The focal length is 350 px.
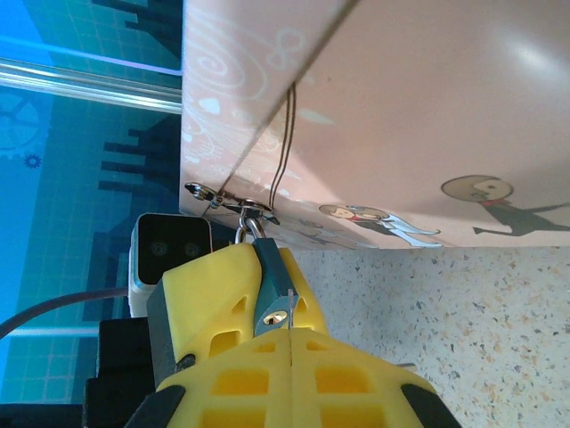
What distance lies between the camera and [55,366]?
63.3 centimetres

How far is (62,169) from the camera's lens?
27.75 inches

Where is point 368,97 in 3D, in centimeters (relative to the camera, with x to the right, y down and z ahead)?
(1.1, -1.6, 4.6)

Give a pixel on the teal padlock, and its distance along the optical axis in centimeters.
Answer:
(272, 286), 10.6 centimeters

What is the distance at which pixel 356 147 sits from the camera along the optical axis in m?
0.061

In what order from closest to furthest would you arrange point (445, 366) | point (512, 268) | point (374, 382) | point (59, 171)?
1. point (374, 382)
2. point (512, 268)
3. point (445, 366)
4. point (59, 171)

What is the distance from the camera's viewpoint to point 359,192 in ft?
0.271

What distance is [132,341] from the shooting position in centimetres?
15.5

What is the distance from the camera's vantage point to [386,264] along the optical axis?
223 millimetres

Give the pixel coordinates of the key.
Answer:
[290, 308]

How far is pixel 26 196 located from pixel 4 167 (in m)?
0.071

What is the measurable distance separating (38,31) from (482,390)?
31.80 inches

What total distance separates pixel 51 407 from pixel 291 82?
233 mm

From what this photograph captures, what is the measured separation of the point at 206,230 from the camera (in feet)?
0.674

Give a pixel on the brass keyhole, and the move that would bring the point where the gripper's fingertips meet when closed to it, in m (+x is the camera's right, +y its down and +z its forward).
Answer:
[274,317], offset (-0.005, -0.003, 0.019)

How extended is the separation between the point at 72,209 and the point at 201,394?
76.0 centimetres

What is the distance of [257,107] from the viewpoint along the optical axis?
56 millimetres

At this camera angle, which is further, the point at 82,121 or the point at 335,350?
the point at 82,121

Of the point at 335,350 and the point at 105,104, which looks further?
the point at 105,104

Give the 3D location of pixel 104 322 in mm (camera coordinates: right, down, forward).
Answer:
(-82, 47, 155)
